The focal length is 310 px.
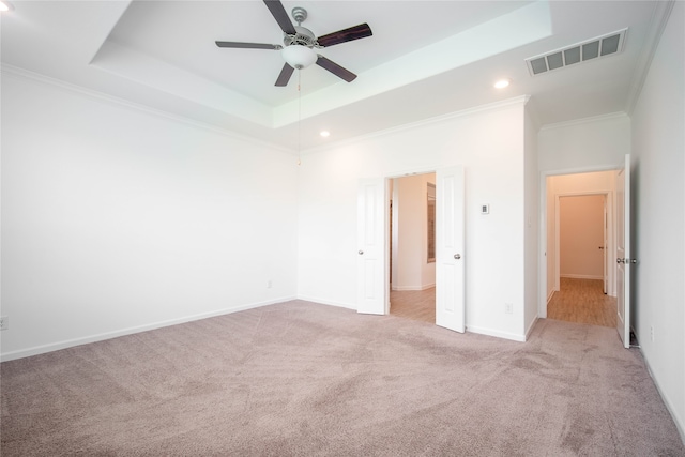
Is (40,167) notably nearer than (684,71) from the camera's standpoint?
No

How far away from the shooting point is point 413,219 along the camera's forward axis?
22.1 feet

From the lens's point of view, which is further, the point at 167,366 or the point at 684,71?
the point at 167,366

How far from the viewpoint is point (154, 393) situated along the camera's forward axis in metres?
2.41

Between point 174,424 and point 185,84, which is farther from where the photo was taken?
point 185,84

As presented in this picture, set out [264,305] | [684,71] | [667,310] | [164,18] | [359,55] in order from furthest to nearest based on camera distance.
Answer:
[264,305], [359,55], [164,18], [667,310], [684,71]

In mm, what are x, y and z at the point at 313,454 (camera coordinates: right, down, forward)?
(-164, 1258, 1736)

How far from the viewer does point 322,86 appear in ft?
13.1

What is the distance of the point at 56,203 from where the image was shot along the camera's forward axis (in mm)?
3283

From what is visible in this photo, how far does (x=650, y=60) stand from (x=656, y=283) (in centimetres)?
191

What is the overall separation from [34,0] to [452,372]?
4.28m

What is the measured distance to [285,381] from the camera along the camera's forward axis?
259cm

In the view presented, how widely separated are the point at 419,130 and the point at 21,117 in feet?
14.7

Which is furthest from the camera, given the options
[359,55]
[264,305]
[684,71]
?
[264,305]

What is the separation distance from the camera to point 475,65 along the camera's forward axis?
9.61 ft

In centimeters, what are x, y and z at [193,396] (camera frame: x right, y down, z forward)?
(-113, 127, 236)

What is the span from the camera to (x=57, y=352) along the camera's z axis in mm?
3184

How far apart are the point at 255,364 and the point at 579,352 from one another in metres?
3.24

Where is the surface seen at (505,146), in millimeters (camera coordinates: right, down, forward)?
(1942, -980, 3709)

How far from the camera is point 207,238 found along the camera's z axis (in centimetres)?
455

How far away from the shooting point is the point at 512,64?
9.57ft

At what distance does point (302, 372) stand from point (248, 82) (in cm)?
344

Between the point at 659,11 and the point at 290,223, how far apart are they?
16.3 ft
